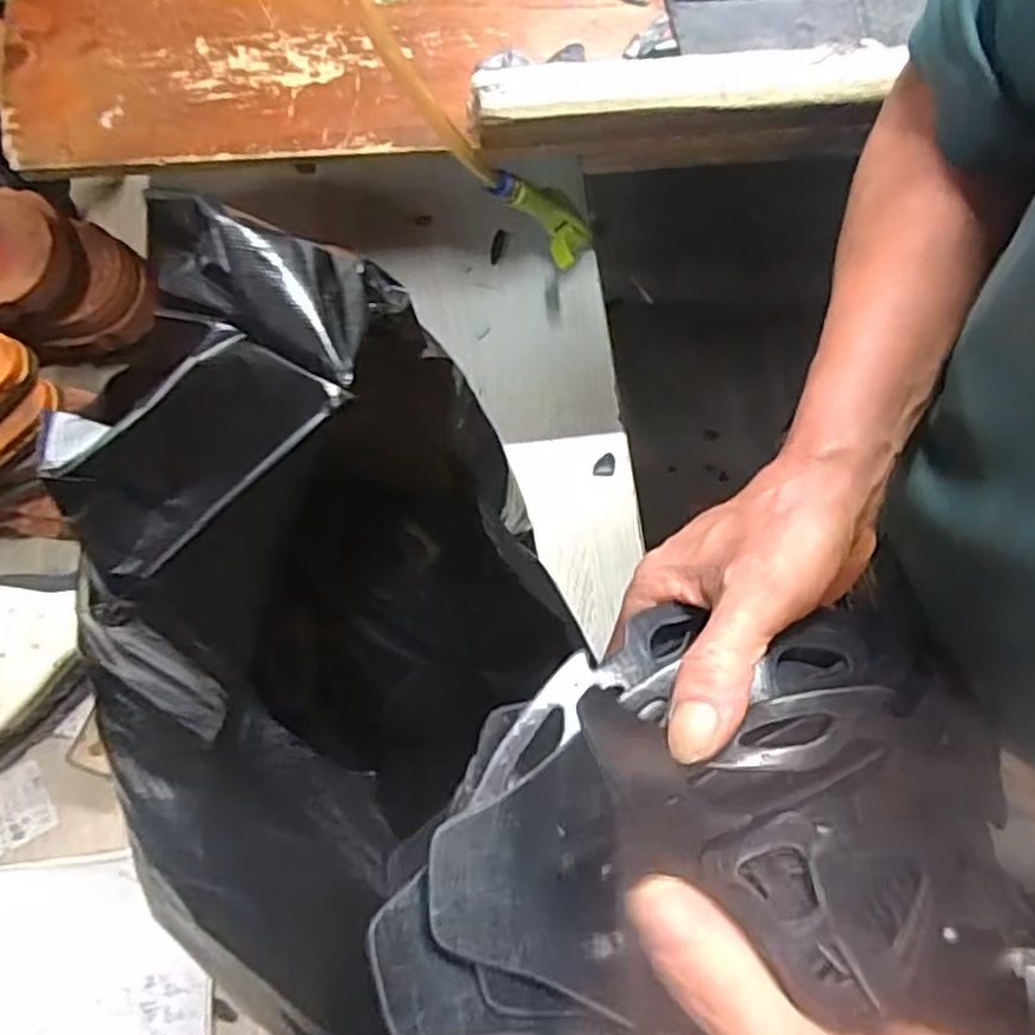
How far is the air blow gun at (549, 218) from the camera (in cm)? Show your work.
Endpoints: (496, 169), (578, 264)
True size ≈ 8.6 cm
Size in the image = √((578 - 496)² + (264 - 169)²) = 125 px
Focal length ≈ 760 px
Depth = focal length × true size / size in the image = 760 × 8.6 / 125 = 52.3 cm
